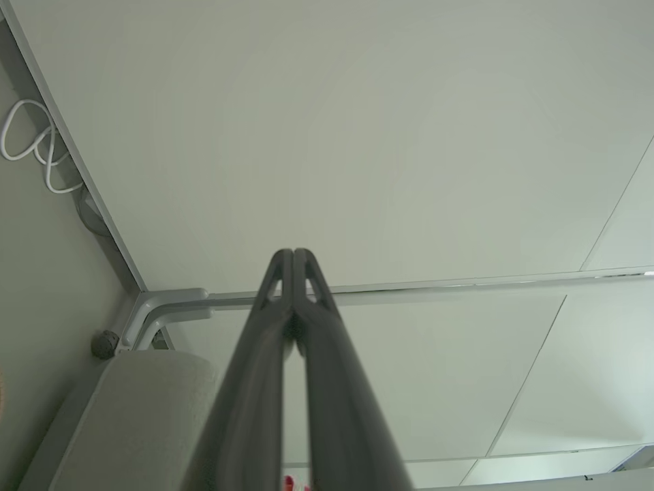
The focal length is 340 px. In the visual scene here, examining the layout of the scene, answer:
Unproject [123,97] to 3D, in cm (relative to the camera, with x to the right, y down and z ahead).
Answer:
(-37.9, -27.8, 58.6)

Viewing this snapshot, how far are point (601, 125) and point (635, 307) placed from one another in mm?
633

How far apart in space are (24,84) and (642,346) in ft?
6.006

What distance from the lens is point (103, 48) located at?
0.535 meters

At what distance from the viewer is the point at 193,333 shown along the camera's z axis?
3.325ft

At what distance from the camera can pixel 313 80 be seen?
0.598m

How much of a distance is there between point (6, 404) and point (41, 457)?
109mm

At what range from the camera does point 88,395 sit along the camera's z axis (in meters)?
0.606

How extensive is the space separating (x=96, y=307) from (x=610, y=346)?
151.9cm

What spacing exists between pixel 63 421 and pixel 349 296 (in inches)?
26.83

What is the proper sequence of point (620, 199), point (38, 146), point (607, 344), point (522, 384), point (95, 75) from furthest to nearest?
point (522, 384)
point (607, 344)
point (620, 199)
point (38, 146)
point (95, 75)

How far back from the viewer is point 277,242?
811 millimetres

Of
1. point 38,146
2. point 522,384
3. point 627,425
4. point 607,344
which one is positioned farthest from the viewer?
point 627,425

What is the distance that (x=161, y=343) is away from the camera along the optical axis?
1.028 meters

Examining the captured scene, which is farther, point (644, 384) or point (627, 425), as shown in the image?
point (627, 425)

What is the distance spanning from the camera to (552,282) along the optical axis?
3.079 feet

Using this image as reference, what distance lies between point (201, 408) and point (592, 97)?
3.059 ft

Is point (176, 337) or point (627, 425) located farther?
point (627, 425)

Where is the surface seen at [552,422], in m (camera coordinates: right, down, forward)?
(0.926, 0.726, 1.424)

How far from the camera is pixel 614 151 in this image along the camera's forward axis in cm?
71.7

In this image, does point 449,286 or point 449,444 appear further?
point 449,444

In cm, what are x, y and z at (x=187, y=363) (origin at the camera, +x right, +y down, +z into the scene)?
(-28.3, 23.9, 66.7)

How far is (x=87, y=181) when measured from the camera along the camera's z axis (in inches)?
26.81
